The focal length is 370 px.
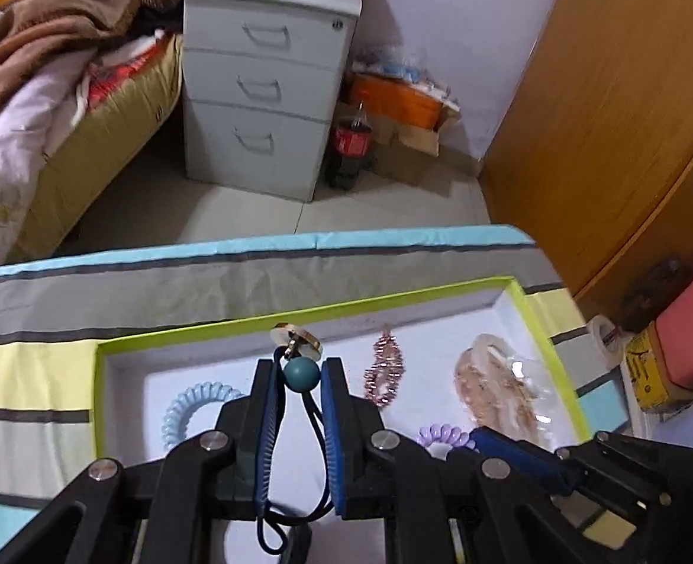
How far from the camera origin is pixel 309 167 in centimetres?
93.2

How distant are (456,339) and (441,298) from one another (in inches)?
1.31

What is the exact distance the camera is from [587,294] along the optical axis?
0.675 meters

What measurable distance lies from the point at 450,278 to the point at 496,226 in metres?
0.109

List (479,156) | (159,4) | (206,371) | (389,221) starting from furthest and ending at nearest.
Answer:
1. (479,156)
2. (389,221)
3. (159,4)
4. (206,371)

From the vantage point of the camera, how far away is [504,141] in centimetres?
115.6

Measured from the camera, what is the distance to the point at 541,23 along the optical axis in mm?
879

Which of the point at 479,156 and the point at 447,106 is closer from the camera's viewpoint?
the point at 447,106

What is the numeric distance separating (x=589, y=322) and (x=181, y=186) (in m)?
1.139

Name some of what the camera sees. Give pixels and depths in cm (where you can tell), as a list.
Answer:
- cola bottle (351,141): 95.0 cm
- yellow box (648,364)

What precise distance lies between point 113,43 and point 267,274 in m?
0.773

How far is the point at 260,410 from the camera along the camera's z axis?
3.46 inches

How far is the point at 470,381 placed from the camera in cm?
20.8

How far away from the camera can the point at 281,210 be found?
988 mm

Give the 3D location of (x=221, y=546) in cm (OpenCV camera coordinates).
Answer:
(-5.5, 12.8, 13.3)

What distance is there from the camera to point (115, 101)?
0.543 m

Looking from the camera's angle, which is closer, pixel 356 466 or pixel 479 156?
pixel 356 466

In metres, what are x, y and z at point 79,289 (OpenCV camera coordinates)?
(-0.170, 0.006, 0.188)
